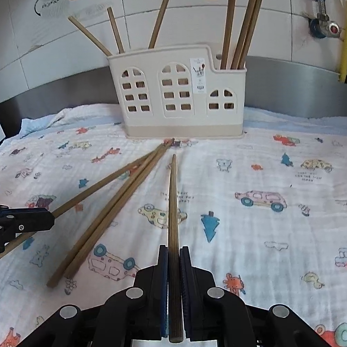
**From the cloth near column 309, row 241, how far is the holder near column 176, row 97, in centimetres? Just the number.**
24.1

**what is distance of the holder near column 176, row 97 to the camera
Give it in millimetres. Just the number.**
286

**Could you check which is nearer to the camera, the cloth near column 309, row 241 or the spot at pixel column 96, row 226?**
cloth near column 309, row 241

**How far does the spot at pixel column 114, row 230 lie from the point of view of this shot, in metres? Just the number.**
0.196

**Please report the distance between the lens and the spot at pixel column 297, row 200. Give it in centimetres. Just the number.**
19.9

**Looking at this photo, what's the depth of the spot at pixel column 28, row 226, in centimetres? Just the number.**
14.8

